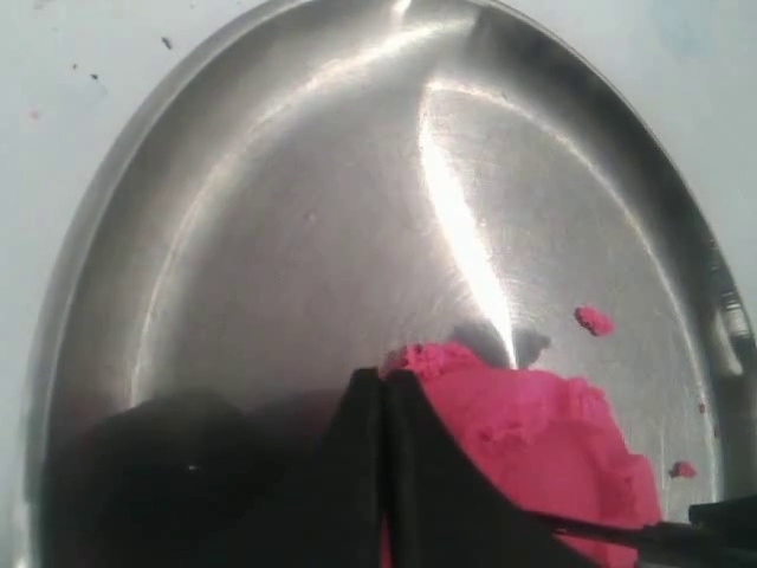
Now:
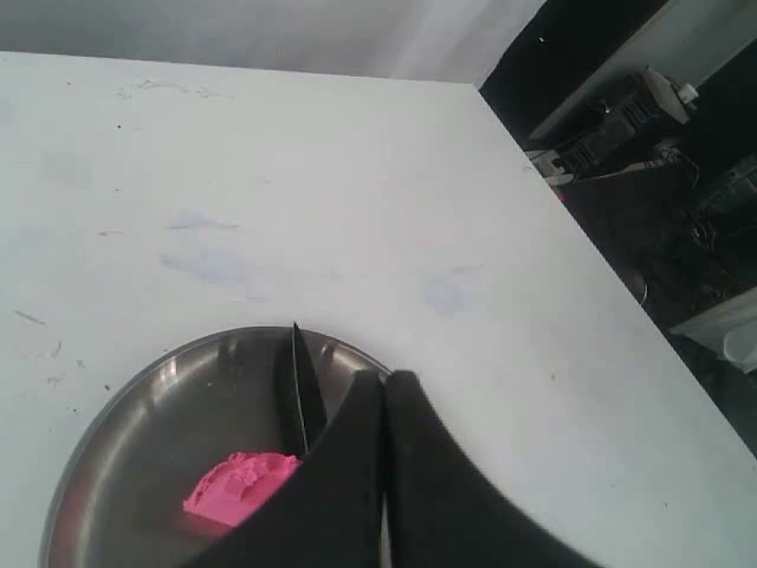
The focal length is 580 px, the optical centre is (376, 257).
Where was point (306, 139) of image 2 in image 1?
out of view
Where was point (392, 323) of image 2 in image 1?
[617, 51]
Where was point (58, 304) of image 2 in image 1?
out of view
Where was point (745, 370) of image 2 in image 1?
out of view
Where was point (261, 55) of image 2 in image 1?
out of view
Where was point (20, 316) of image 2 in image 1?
out of view
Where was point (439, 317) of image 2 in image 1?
[671, 59]
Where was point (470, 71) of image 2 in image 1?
out of view
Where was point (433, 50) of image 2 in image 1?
out of view
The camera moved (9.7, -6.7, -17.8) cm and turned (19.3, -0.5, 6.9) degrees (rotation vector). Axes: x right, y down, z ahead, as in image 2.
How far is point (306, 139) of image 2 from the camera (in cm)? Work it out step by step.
Match in image 1: out of view, so can't triangulate
Depth by eye ≈ 56.6 cm
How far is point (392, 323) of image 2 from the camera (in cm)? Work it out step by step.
Match in image 1: (617, 51)
Lens distortion: small
Corrected for the turn = (617, 51) rotated by (-19.3, 0.5, -6.9) degrees = (594, 228)
Disparity in x = 594 − 392 = 202 px
Pixels from centre = 594 − 376 = 218 px
Depth = (focal length × move right − pixels from centre × move ahead) / disparity = (580 × 9.7 − 218 × (-17.8)) / 202 = (5626 − (-3880.4)) / 202 = 9506.4 / 202 = 47.1 cm
